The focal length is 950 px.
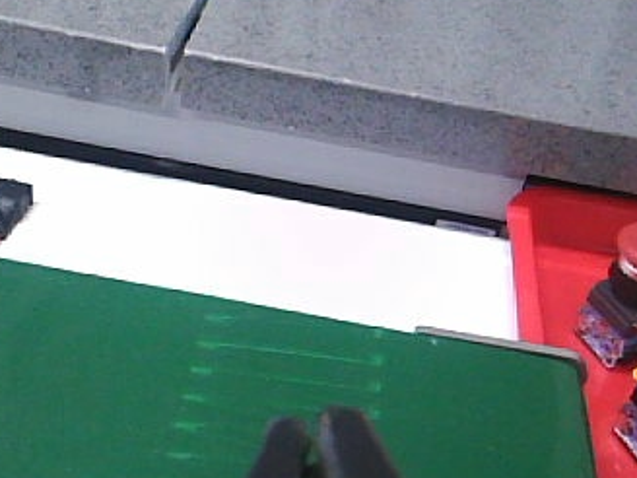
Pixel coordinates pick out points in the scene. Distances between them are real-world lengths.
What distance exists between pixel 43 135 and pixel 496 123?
0.285 meters

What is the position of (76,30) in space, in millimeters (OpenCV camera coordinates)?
(-140, -121, 552)

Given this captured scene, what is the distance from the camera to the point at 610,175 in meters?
0.562

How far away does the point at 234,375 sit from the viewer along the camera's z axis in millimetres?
396

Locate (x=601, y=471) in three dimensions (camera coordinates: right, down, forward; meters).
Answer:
(0.137, 0.113, 0.471)

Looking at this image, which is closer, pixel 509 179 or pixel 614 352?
pixel 614 352

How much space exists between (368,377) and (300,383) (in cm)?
3.0

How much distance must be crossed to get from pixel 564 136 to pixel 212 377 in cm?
26.7

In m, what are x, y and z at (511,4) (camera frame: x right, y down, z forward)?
(0.134, -0.162, 0.665)

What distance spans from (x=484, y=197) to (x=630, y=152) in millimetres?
93

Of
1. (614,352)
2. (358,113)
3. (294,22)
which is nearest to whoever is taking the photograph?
(614,352)

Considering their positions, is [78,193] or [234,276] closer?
[234,276]

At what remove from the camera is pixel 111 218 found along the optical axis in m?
0.573

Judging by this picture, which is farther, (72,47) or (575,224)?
(575,224)

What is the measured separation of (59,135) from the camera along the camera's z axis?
611 mm

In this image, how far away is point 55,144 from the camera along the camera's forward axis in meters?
0.615

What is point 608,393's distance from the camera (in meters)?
0.513

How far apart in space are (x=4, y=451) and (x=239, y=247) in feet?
0.782

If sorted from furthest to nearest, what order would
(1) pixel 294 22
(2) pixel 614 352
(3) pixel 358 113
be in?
(1) pixel 294 22 > (3) pixel 358 113 > (2) pixel 614 352

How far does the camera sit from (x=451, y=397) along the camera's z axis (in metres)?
0.405

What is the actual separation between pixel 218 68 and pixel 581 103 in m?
0.214

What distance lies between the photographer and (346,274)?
56.3 cm

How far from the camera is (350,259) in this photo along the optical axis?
1.884ft
